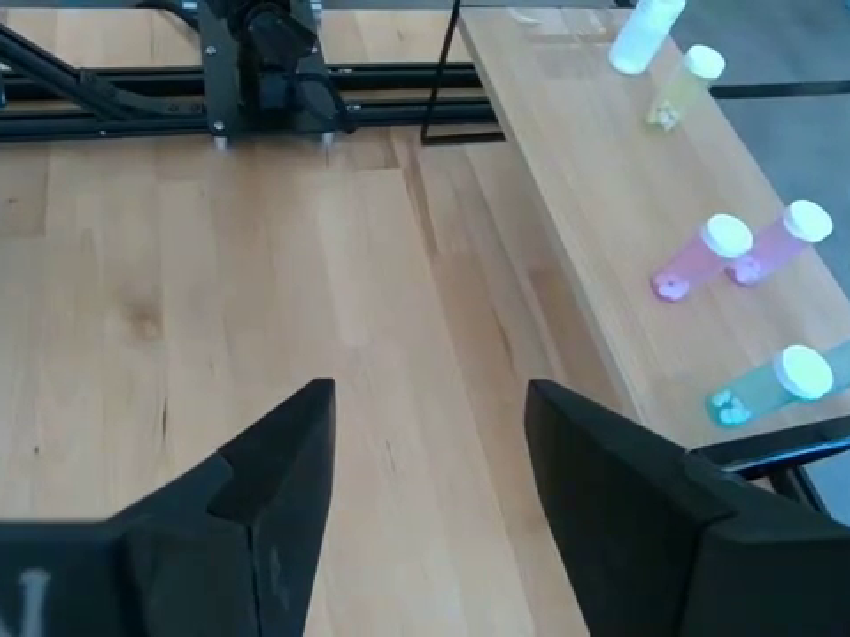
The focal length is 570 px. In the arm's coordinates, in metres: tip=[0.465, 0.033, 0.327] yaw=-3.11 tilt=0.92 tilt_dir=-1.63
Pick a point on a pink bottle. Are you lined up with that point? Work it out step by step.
Pink bottle: at (721, 241)
Where the gripper would land, going straight down: (334, 592)
Error right in the picture ≈ 0.200 m
Error up in the picture ≈ 0.162 m
Picture right, in the arm's axes = (cos(yaw), sin(yaw)) = (cos(-3.11), sin(-3.11)) = (-1.000, -0.032)
Picture up, in the arm's axes = (-sin(yaw), cos(yaw)) = (0.032, -1.000)
Move = error right × picture right + error up × picture up = 0.200 × (-1.000, -0.032) + 0.162 × (0.032, -1.000) = (-0.195, -0.168) m
Target = tip + move = (0.465, 0.033) + (-0.195, -0.168) = (0.270, -0.135) m
Distance to move = √((-0.195)² + (-0.168)²) = 0.257 m
Lined up (within 0.02 m)? 0.257 ≥ 0.02, so no
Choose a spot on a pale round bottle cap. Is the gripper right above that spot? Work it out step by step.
Pale round bottle cap: at (804, 372)
Where the gripper would land, going straight down: (334, 592)
Error right in the picture ≈ 0.223 m
Error up in the picture ≈ 0.084 m
Picture right, in the arm's axes = (cos(yaw), sin(yaw)) = (cos(-3.11), sin(-3.11)) = (-1.000, -0.032)
Picture up, in the arm's axes = (-sin(yaw), cos(yaw)) = (0.032, -1.000)
Move = error right × picture right + error up × picture up = 0.223 × (-1.000, -0.032) + 0.084 × (0.032, -1.000) = (-0.220, -0.091) m
Target = tip + move = (0.465, 0.033) + (-0.220, -0.091) = (0.245, -0.058) m
Distance to move = √((-0.220)² + (-0.091)²) = 0.238 m
Lined up (within 0.02 m)? 0.238 ≥ 0.02, so no
